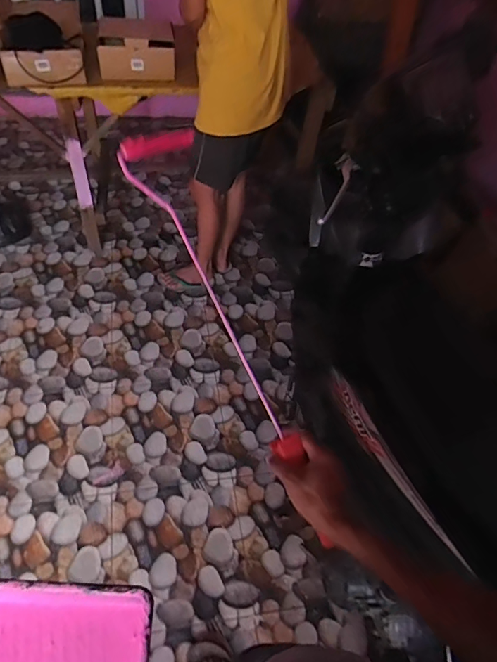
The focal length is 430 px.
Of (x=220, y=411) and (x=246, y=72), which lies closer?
(x=246, y=72)

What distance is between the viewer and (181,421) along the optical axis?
157.3 cm

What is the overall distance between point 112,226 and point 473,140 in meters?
1.73

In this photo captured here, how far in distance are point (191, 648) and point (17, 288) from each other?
1.60 m

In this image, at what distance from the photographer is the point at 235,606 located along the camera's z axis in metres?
1.22

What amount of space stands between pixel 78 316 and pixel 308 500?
1.61m

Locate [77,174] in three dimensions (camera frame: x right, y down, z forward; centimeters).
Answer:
(-71.3, -64.3, 175.4)

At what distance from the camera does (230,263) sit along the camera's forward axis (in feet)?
6.99

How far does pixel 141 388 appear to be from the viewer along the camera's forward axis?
5.362 feet

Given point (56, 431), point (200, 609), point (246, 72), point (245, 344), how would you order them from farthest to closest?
point (245, 344) → point (56, 431) → point (246, 72) → point (200, 609)

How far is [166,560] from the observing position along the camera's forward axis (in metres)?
1.28

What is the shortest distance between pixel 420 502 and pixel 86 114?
7.574ft

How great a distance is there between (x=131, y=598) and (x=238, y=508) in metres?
1.14

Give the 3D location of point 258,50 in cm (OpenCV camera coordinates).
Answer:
(2.4, -83.1, 132.0)

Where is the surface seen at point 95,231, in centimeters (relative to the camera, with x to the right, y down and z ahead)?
(-73.6, -46.8, 201.1)

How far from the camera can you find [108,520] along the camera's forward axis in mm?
1324

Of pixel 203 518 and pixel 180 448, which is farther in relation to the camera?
pixel 180 448

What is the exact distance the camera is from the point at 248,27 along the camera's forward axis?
1274mm

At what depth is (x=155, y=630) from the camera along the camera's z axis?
46.01 inches

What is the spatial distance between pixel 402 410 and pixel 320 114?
1.38 m

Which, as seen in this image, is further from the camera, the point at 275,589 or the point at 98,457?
the point at 98,457

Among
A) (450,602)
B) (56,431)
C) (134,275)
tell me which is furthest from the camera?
(134,275)

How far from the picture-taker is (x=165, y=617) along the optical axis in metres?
1.18
